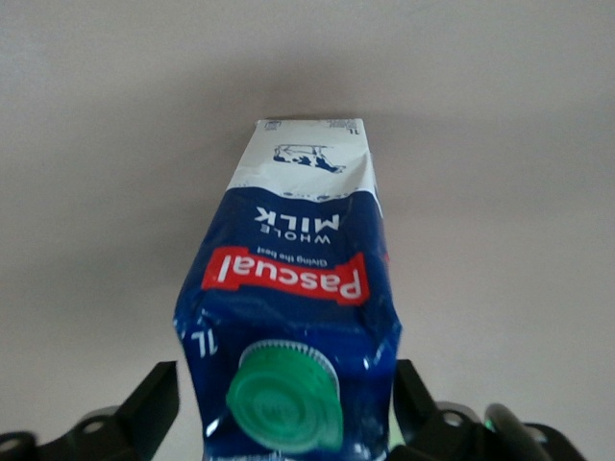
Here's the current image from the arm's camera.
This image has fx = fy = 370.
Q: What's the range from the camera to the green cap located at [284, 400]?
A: Approximately 10.4 cm
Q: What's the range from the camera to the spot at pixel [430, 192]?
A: Approximately 29.5 cm
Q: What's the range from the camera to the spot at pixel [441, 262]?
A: Approximately 32.8 cm
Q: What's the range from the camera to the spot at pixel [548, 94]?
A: Approximately 25.6 cm
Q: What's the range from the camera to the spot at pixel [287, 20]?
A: Approximately 23.7 cm
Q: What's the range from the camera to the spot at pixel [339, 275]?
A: Approximately 13.0 cm
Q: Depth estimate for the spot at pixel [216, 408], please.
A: Approximately 11.8 cm
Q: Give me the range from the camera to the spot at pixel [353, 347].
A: Approximately 10.8 cm
